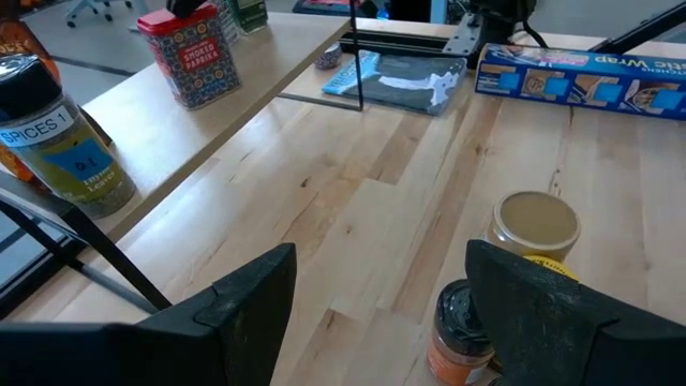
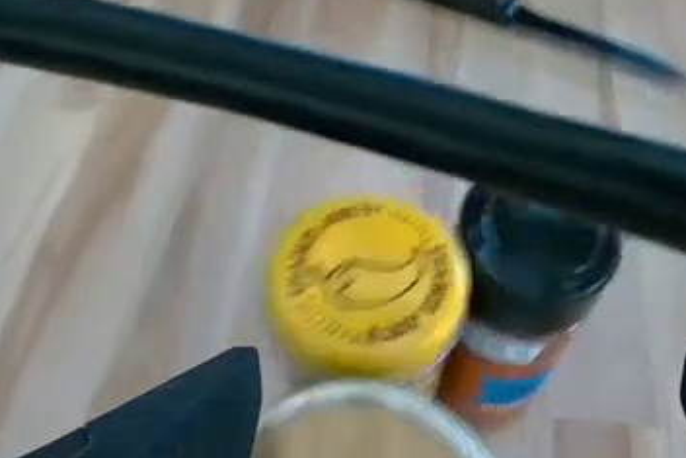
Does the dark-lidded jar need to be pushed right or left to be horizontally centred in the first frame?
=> right
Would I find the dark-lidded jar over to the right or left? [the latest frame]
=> right
